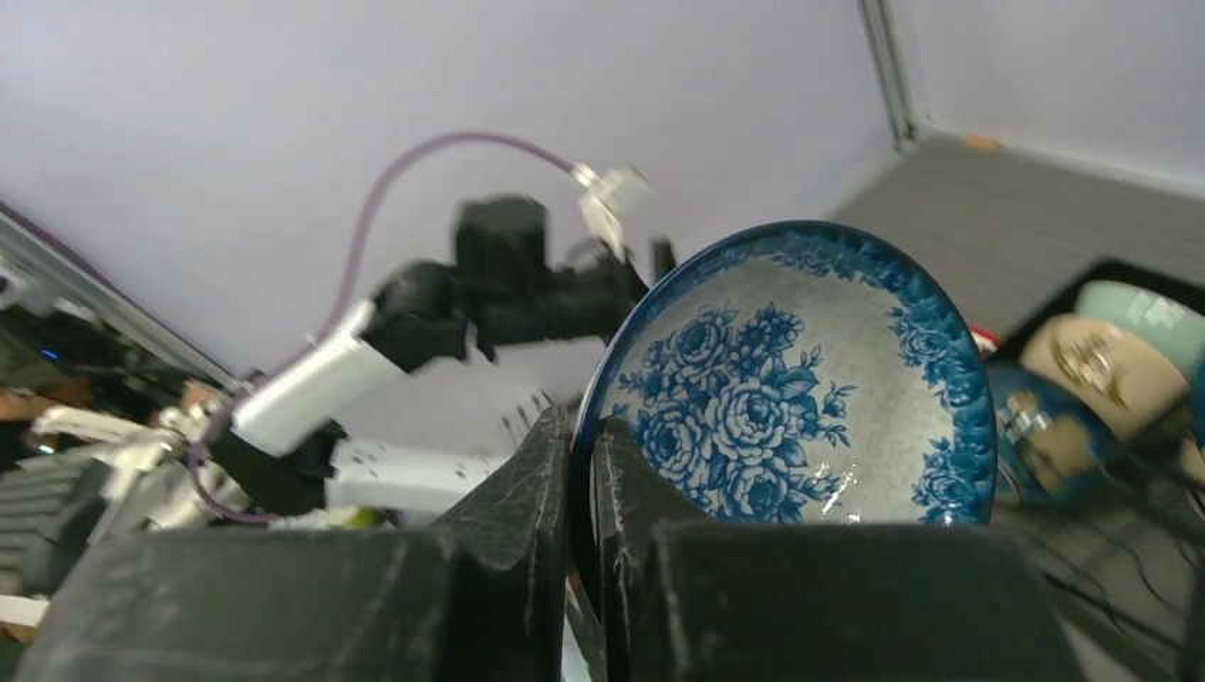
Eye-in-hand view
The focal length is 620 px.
[request] The tan bowl located at (1090, 355): how wide? (in centimetres)
[reply] 6.0 cm
[request] What distance is there between the tan bowl located at (1090, 355) and the blue-and-white floral bowl located at (789, 377)? (in centimetres)
[reply] 43.8 cm
[request] Which is at a greater distance from the camera, the blue-and-white floral bowl located at (789, 377) or the tan bowl located at (1090, 355)?
[reply] The tan bowl
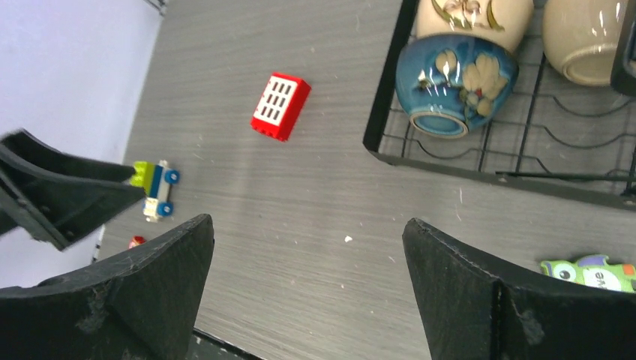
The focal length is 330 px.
[request] The dark blue bowl located at (457, 70): how wide? (in centimetres)
[reply] 10.8 cm
[request] What distance is there between the dark blue bowl located at (457, 70) and the toy car located at (155, 178)? (in centimetres)
[reply] 54.0 cm
[request] Which is at a greater distance from the camera, the dark blue bowl located at (457, 70) or the toy car located at (155, 178)?
[reply] The toy car
